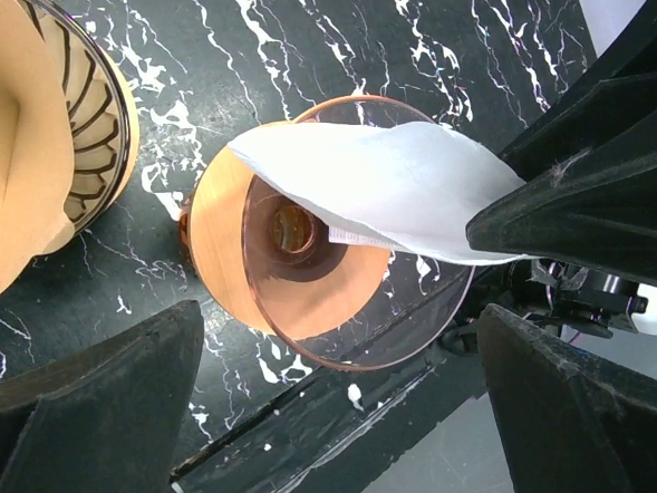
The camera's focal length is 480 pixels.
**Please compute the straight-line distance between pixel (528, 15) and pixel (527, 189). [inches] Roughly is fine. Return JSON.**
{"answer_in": 19}

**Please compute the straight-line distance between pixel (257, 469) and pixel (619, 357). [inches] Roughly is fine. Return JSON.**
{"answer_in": 19}

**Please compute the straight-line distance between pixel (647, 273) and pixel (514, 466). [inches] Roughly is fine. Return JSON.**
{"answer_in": 3}

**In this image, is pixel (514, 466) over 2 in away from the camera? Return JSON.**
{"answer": true}

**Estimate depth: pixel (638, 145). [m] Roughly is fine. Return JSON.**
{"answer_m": 0.12}

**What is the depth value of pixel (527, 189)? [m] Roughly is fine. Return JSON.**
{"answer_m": 0.15}

